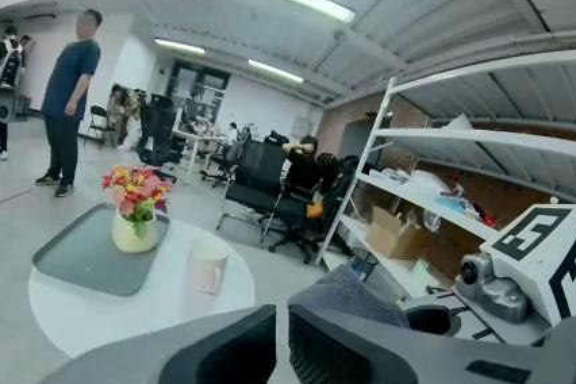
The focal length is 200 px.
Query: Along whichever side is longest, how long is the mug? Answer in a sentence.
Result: At full length, the mug measures close to 10.4 cm.
